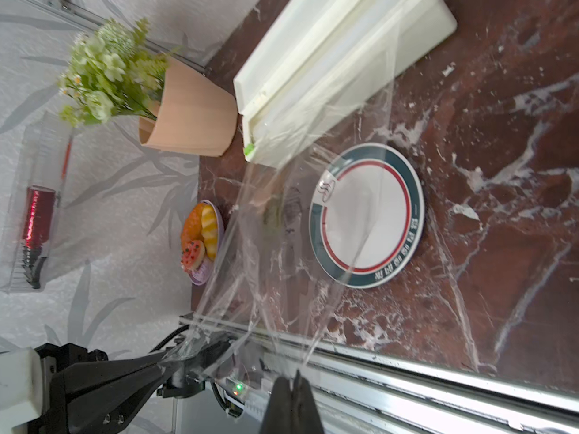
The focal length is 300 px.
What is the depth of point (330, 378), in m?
0.429
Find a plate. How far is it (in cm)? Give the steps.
Location: (367, 201)
Edge pixels: (367, 143), (367, 288)
Apparent size = 288 - 143 = 145 px
Physical size ~ 18.8 cm
Distance = focal length * physical size / apparent size = 300 * 18.8 / 145 = 38.9 cm
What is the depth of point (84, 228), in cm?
74.6
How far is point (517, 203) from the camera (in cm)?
28.3
